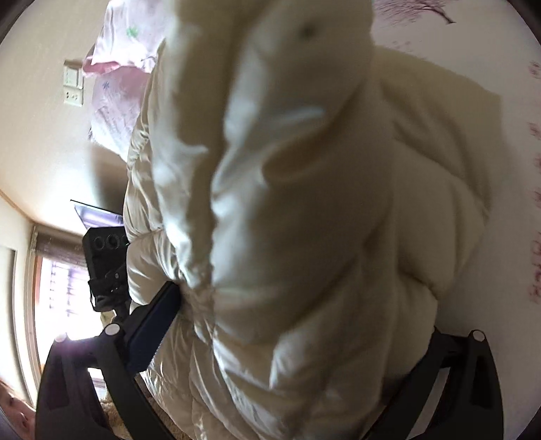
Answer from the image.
(1) dist the spot at <98, 118> to the spot at <120, 182>? Measure in cm. Round it. Digits only.
Solution: 52
(2) how far the spot at <155, 53> from the spot at <89, 171>
Measure in cm. Round it. Digits only.
Solution: 82
(3) Now determine: the spot at <86, 166> or the spot at <120, 182>, which is farther from the camera?
Solution: spot at <120, 182>
(4) Tell me which of the spot at <89, 171> and the spot at <98, 118> is more distant from the lens.
Solution: spot at <89, 171>
(5) How far does the camera sit from the spot at <155, 53>? Measure in cm. Round it. Digits only.
Solution: 25
(6) What's the range from the camera to the spot at <89, 170>? Measure in cm. Round it. Digits only.
Solution: 74
